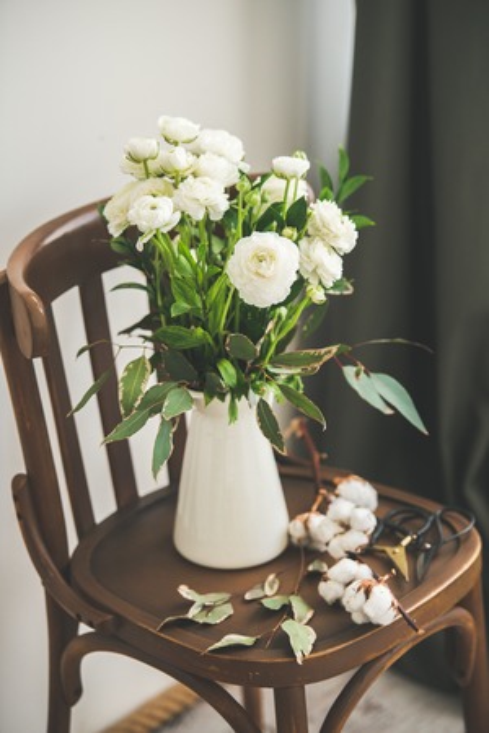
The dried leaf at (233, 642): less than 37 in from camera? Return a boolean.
False
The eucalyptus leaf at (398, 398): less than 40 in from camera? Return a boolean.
False
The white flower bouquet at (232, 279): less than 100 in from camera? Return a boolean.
True
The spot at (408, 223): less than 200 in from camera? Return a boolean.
True
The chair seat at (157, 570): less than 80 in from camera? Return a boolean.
True
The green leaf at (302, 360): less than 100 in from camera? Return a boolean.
True
